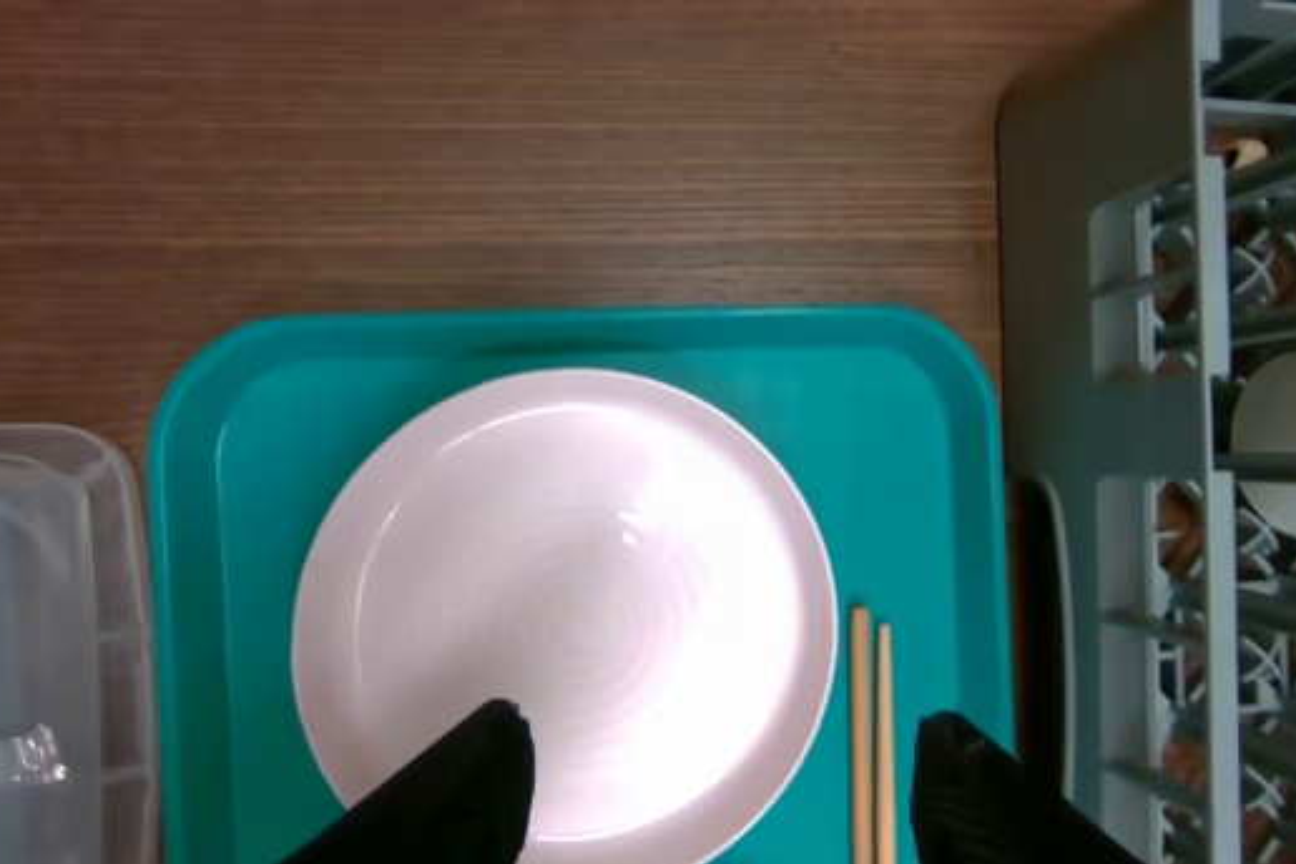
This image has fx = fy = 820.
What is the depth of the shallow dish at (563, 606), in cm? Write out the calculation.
Actual size ≈ 18.5 cm
Edge pixels: (338, 497), (804, 760)
Apparent size = √((804 - 338)² + (760 - 497)²) = 535 px
Distance = focal length · actual size / apparent size = 820 · 18.5 / 535 = 28.4 cm
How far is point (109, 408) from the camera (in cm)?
27.3
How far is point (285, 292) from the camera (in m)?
0.285
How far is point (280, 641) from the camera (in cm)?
28.2
